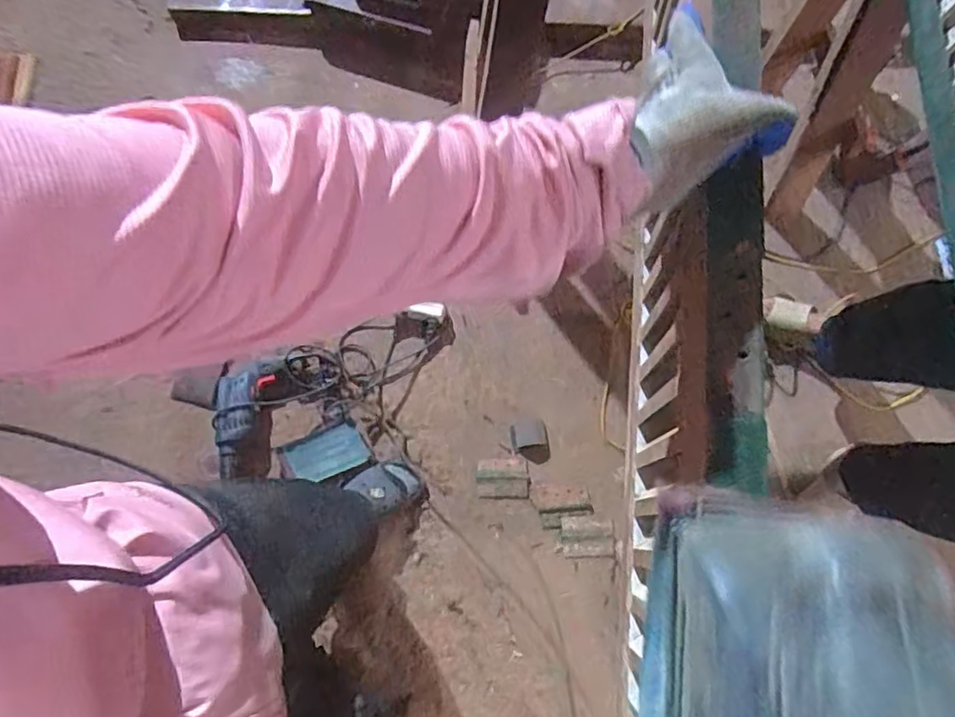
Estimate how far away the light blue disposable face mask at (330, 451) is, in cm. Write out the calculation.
Edges: (281, 472), (365, 439)
Physical span ≈ 18.6 cm
Apparent span = √((365 − 281)² + (472 − 439)²) = 90 px
Focal length ≈ 630 px
Distance from the camera = focal length × physical span / apparent span = 630 × 18.6 / 90 = 130.2 cm
